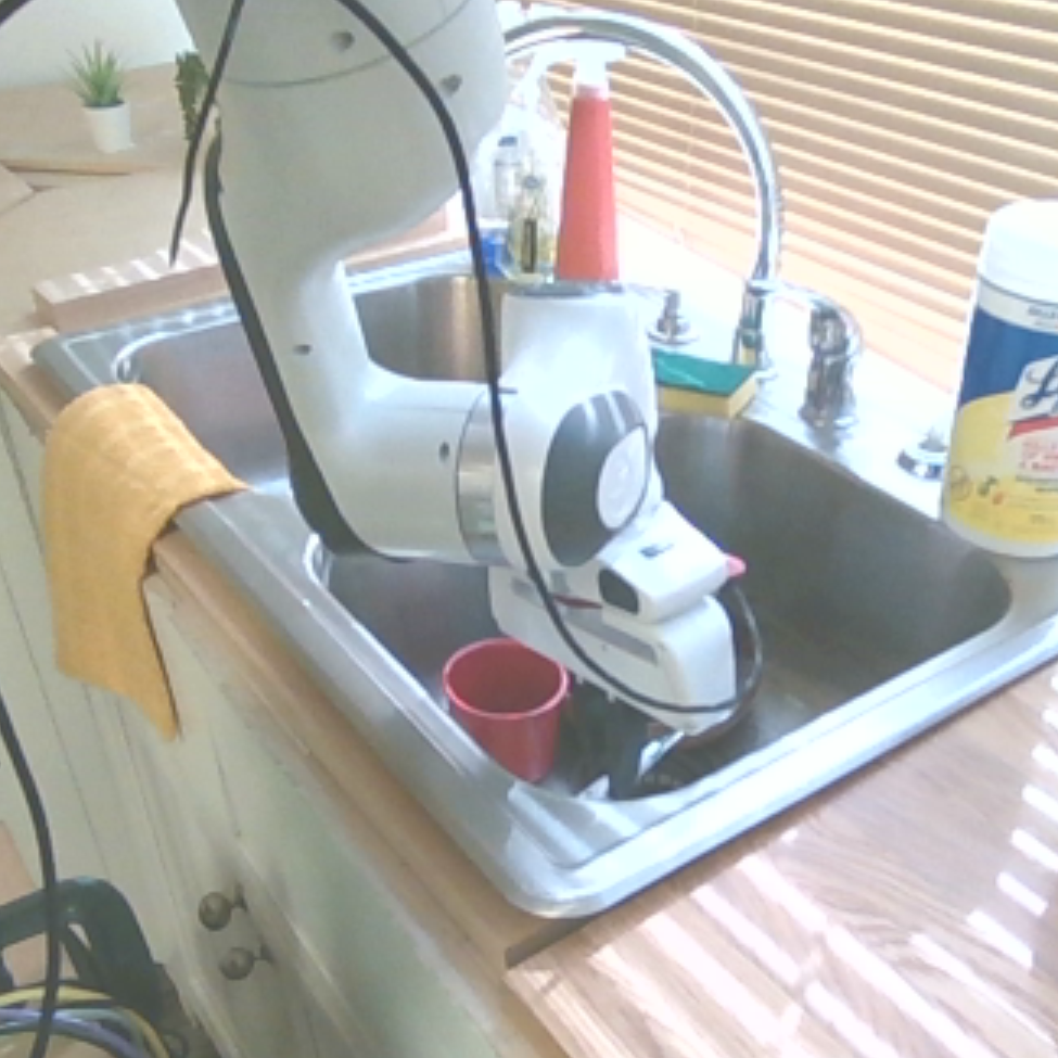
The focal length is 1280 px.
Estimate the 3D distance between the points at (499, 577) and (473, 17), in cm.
44.1
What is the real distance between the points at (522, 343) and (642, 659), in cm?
20.3
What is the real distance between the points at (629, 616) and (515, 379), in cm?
16.1
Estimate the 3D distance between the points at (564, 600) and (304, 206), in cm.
33.1
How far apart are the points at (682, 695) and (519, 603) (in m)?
0.158
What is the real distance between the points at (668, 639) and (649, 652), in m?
0.036
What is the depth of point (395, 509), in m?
0.650
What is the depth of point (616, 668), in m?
0.788
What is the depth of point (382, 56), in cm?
43.7
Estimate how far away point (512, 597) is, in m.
0.852
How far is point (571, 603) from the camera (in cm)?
77.6
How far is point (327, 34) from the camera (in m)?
0.425
